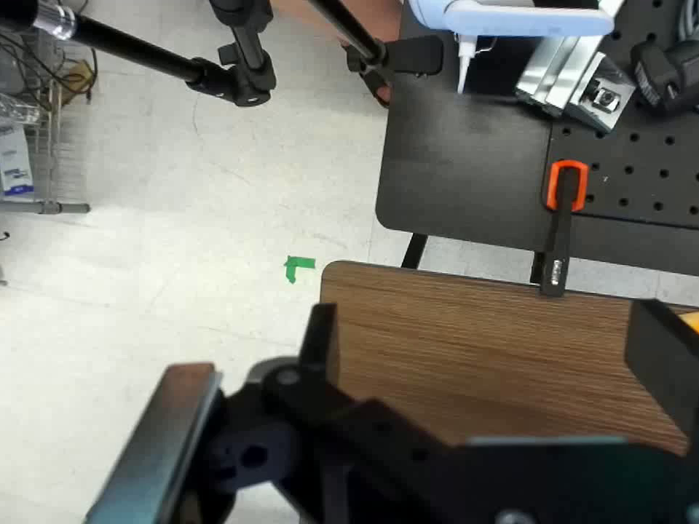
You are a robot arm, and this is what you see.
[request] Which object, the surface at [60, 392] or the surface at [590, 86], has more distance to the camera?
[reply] surface at [60, 392]
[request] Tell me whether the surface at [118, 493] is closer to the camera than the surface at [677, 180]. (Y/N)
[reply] Y
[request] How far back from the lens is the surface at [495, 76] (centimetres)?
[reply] 48.7
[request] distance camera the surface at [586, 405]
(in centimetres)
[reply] 44.4
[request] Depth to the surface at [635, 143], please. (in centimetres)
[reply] 44.6
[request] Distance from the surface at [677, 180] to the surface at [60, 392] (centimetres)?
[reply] 179.8
